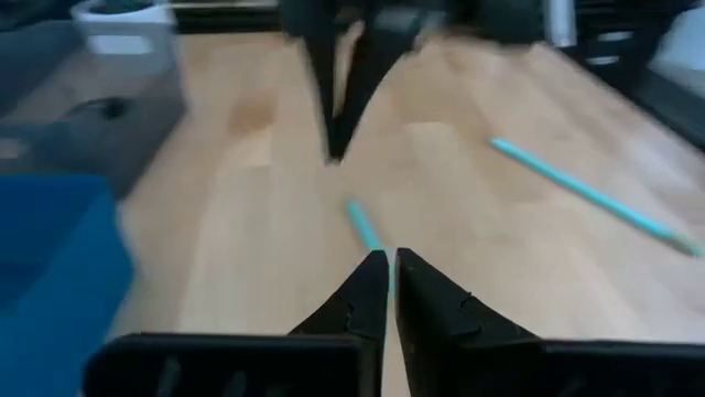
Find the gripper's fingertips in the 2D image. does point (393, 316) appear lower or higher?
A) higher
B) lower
B
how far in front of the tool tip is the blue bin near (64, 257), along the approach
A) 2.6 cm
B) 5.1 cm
B
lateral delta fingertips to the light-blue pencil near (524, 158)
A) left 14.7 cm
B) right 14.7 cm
B
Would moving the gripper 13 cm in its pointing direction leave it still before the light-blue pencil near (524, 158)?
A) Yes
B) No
A
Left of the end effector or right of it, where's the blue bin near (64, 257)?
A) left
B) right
A
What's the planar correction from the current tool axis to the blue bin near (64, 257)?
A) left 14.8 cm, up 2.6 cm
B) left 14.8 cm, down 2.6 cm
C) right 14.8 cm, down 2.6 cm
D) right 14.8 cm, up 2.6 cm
B
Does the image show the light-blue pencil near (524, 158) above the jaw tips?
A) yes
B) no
A
